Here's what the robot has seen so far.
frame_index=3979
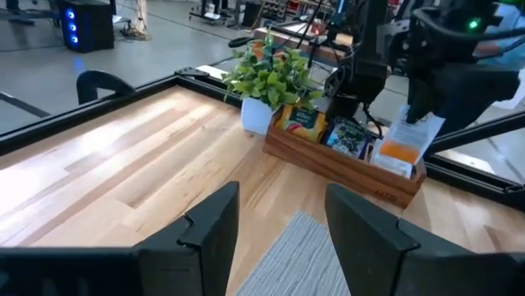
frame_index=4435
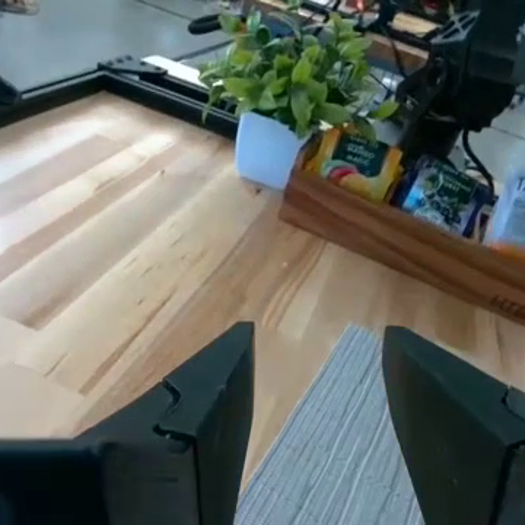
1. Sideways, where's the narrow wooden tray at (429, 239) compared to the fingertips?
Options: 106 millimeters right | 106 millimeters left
106 millimeters right
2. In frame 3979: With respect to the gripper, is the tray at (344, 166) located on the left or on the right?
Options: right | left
right
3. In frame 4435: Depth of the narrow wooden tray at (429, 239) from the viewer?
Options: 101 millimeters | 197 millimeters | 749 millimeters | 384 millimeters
384 millimeters
